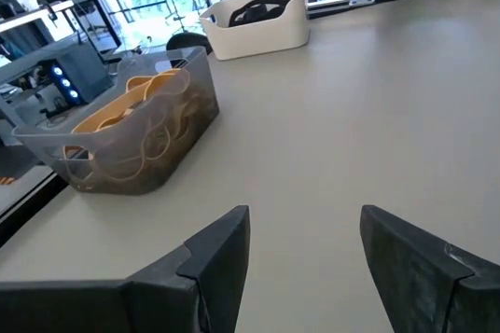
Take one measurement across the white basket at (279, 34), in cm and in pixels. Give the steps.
Physical size ≈ 18.0 cm
Edges: (206, 33), (306, 15)
Size in pixels = sqrt((306 - 206)^2 + (33 - 15)^2) = 102 px
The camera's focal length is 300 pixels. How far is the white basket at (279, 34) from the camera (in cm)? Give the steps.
Distance = focal length * physical size / size in pixels = 300 * 18.0 / 102 = 52.9 cm
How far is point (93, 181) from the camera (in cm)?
31.3
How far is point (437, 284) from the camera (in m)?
0.06
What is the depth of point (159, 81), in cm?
36.4
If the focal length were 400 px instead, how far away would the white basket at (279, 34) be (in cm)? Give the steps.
Distance = focal length * physical size / size in pixels = 400 * 18.0 / 102 = 70.6 cm
